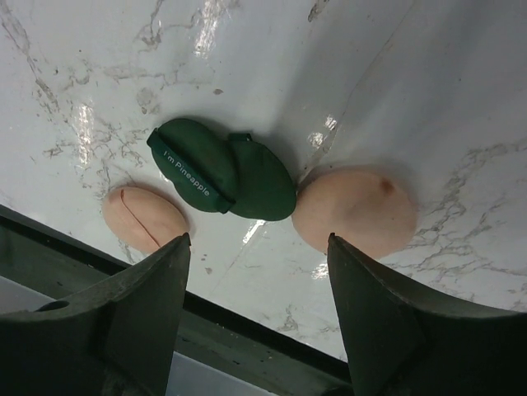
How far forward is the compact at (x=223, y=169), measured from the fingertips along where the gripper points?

~2.7 cm

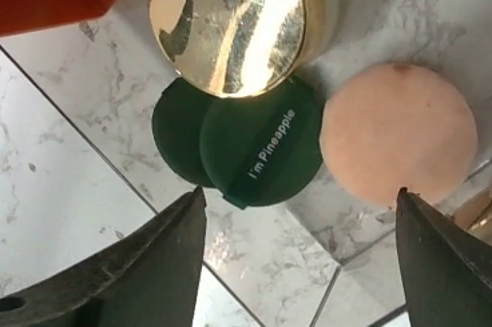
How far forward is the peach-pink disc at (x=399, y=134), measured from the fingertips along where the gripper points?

~4.3 cm

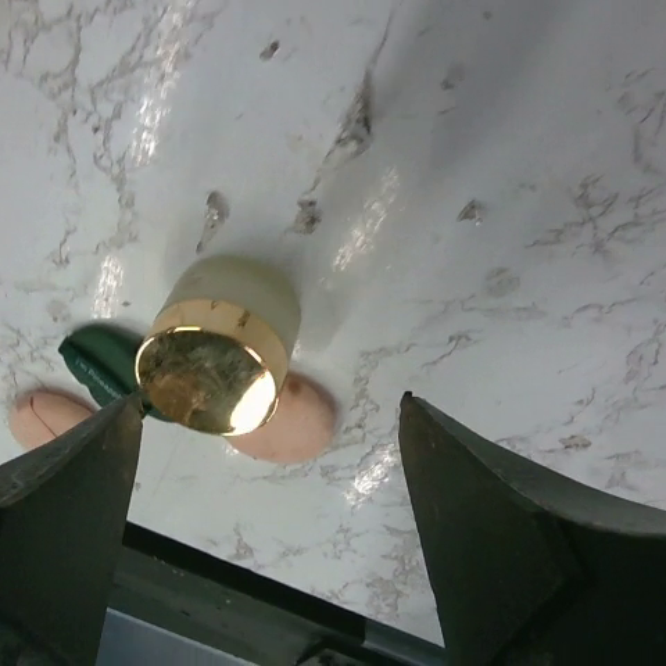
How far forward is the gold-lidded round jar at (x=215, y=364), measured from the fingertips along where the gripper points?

~3.6 cm

